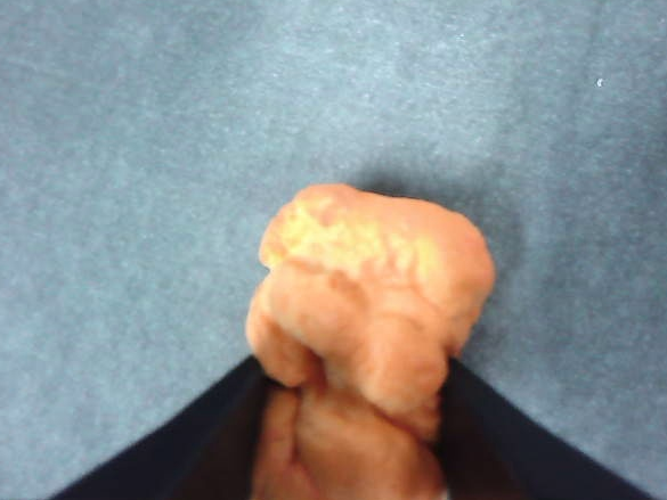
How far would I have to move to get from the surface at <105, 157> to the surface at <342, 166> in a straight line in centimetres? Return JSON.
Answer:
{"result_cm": 7.6}
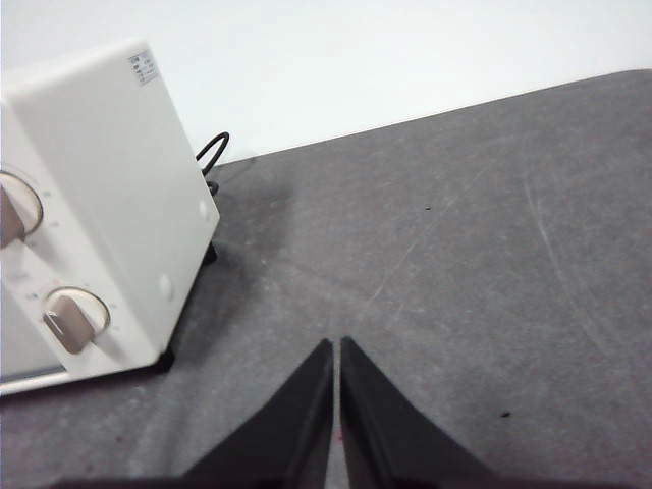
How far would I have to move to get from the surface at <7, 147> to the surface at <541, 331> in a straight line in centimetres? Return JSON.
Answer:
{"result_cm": 30.9}
